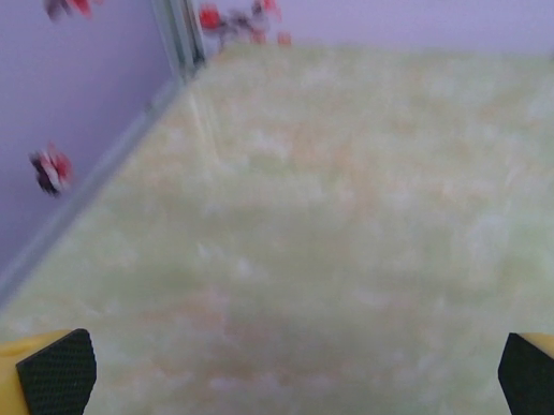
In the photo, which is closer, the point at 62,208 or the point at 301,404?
the point at 301,404

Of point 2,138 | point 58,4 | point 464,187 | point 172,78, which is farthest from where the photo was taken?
point 172,78

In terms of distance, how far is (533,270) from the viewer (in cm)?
23.8

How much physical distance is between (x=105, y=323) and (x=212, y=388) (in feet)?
0.250

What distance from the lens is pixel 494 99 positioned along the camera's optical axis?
360 mm

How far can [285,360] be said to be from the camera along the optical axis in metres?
0.217

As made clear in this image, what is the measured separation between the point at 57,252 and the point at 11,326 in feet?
0.176

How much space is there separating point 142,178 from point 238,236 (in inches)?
4.07

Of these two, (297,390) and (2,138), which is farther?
(2,138)

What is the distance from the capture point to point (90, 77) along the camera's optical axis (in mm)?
389

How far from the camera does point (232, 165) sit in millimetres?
330

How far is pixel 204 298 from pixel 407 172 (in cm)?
16.9

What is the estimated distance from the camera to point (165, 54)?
0.490 meters

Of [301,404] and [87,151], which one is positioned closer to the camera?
[301,404]

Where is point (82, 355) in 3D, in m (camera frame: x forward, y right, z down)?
(0.092, -0.042, 0.032)

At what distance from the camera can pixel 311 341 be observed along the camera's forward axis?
0.731 feet

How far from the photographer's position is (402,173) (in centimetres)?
30.6

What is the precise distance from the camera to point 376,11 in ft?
1.398

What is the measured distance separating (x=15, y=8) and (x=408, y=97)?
32.2 cm

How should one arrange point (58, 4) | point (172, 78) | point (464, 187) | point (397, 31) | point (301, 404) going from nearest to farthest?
point (301, 404), point (464, 187), point (58, 4), point (397, 31), point (172, 78)

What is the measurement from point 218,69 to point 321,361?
0.333m

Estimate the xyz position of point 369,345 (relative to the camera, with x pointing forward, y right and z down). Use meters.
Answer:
(0.218, 0.048, 0.071)

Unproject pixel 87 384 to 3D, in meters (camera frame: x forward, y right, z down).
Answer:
(0.095, -0.042, 0.039)
